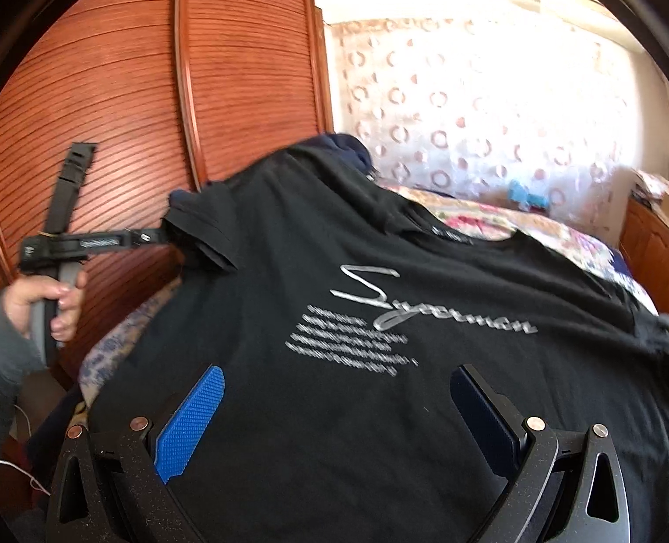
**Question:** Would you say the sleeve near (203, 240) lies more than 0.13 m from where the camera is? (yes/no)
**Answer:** Yes

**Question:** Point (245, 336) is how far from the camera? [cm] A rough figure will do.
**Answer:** 24 cm

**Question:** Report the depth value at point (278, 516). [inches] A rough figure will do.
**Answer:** 4 in

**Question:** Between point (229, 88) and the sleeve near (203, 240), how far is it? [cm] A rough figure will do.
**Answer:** 81 cm

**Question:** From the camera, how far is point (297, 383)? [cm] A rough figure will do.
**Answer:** 20 cm

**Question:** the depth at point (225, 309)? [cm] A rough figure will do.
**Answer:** 26 cm

